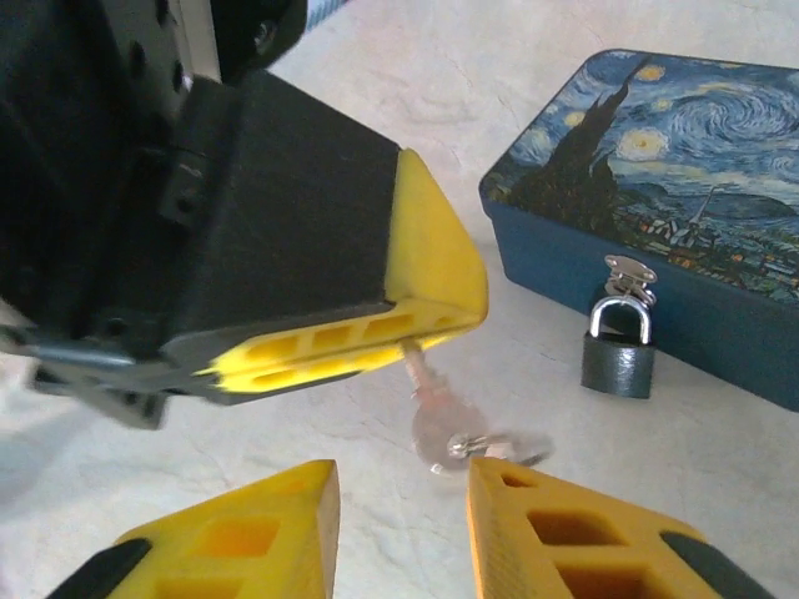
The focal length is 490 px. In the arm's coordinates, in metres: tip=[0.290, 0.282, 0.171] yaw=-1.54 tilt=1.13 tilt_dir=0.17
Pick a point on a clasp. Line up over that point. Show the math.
Clasp: pixel (627, 278)
Spot straight below the gripper: (504, 591)
Gap right in the image ~ 0.077 m
Gap up in the image ~ 0.112 m
Image right, in the arm's axes = (cos(yaw), sin(yaw)) = (cos(-1.54), sin(-1.54)) = (0.031, -1.000)
Image up, in the arm's axes = (-sin(yaw), cos(yaw)) = (1.000, 0.031)
Move = gap right * image right + gap up * image up = 0.077 * (0.031, -1.000) + 0.112 * (1.000, 0.031) = (0.114, -0.074) m
Target = tip + move = (0.290, 0.282) + (0.114, -0.074) = (0.404, 0.208) m
Length of the move = sqrt(0.114**2 + (-0.074)**2) = 0.136 m
Lined up before moving (within 0.02 m)? 0.136 >= 0.02, so no
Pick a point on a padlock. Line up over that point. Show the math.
Padlock: pixel (618, 356)
Spot straight below the gripper: (504, 591)
Gap right in the image ~ 0.070 m
Gap up in the image ~ 0.091 m
Image right, in the arm's axes = (cos(yaw), sin(yaw)) = (cos(-1.54), sin(-1.54)) = (0.031, -1.000)
Image up, in the arm's axes = (-sin(yaw), cos(yaw)) = (1.000, 0.031)
Move = gap right * image right + gap up * image up = 0.070 * (0.031, -1.000) + 0.091 * (1.000, 0.031) = (0.093, -0.067) m
Target = tip + move = (0.290, 0.282) + (0.093, -0.067) = (0.383, 0.215) m
Length of the move = sqrt(0.093**2 + (-0.067)**2) = 0.115 m
Lined up before moving (within 0.02 m)? 0.115 >= 0.02, so no
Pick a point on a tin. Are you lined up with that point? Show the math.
Tin: pixel (681, 212)
Spot straight below the gripper: (504, 591)
Gap right in the image ~ 0.102 m
Gap up in the image ~ 0.126 m
Image right, in the arm's axes = (cos(yaw), sin(yaw)) = (cos(-1.54), sin(-1.54)) = (0.031, -1.000)
Image up, in the arm's axes = (-sin(yaw), cos(yaw)) = (1.000, 0.031)
Move = gap right * image right + gap up * image up = 0.102 * (0.031, -1.000) + 0.126 * (1.000, 0.031) = (0.129, -0.098) m
Target = tip + move = (0.290, 0.282) + (0.129, -0.098) = (0.419, 0.184) m
Length of the move = sqrt(0.129**2 + (-0.098)**2) = 0.162 m
Lined up (within 0.02 m)? 0.162 >= 0.02, so no
